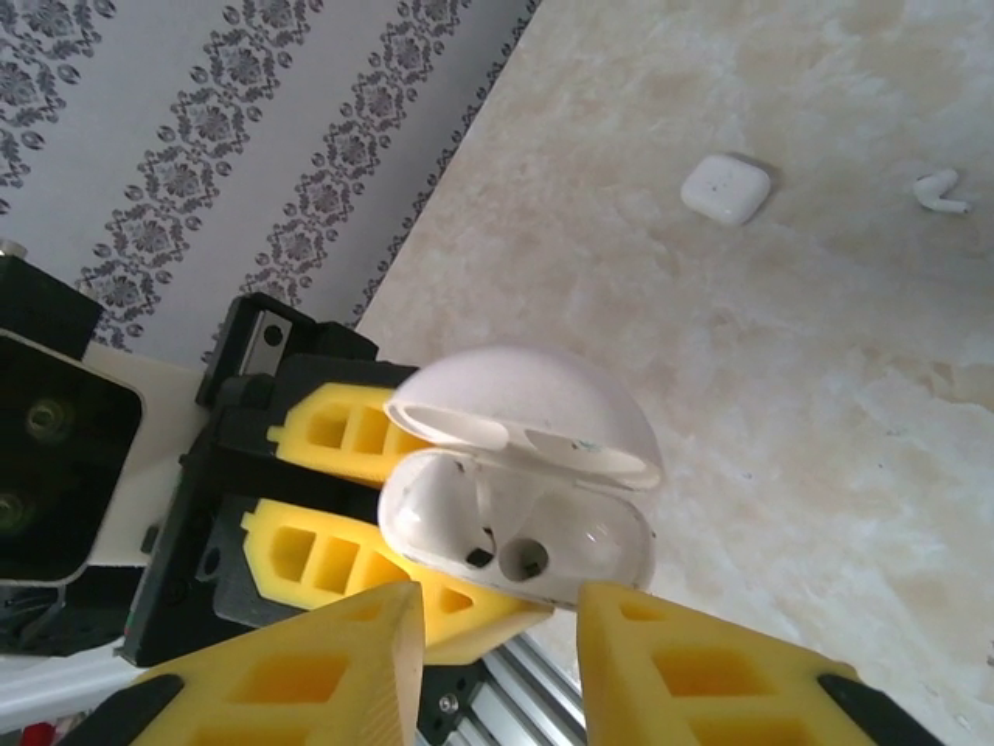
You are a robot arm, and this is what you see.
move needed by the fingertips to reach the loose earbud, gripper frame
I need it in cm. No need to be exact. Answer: The fingertips need to go 26 cm to the right, 2 cm up and 30 cm forward.
